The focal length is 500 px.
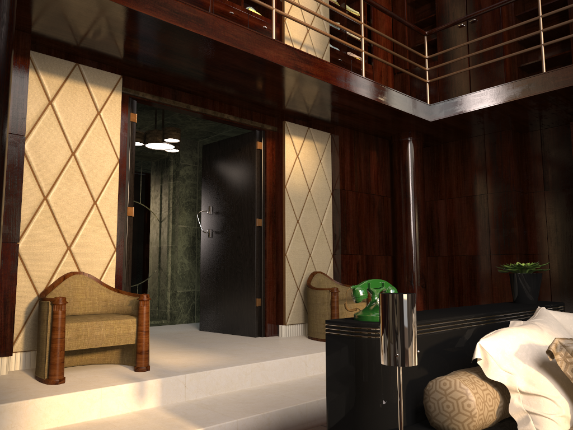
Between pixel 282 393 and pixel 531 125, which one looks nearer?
pixel 282 393

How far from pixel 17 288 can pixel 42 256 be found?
8.6 inches

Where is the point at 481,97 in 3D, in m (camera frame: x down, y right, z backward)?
(-1.01, 1.67, -4.26)

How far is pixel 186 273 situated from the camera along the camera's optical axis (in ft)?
17.6

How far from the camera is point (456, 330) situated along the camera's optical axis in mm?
1718

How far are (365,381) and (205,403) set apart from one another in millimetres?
1374

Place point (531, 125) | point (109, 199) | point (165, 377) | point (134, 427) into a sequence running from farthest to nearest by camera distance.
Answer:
point (531, 125) > point (109, 199) > point (165, 377) > point (134, 427)

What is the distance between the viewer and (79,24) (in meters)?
2.79

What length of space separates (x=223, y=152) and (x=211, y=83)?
106 centimetres

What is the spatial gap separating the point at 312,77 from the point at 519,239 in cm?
266

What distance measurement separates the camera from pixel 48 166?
2.98 m

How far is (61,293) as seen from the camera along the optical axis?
2.80 meters

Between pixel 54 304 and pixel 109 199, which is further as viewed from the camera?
pixel 109 199

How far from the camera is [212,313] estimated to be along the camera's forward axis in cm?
456

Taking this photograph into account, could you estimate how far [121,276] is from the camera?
3365mm

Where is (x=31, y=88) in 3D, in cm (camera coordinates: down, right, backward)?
(-75, -151, -295)

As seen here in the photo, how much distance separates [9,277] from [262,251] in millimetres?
2028

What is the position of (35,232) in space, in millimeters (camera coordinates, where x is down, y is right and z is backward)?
(100, -1465, -2897)

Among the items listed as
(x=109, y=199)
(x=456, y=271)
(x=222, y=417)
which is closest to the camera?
(x=222, y=417)

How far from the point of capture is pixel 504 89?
4119 mm

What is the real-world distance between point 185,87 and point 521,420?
10.3 ft

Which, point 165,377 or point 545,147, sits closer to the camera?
point 165,377

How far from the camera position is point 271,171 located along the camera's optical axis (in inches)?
172
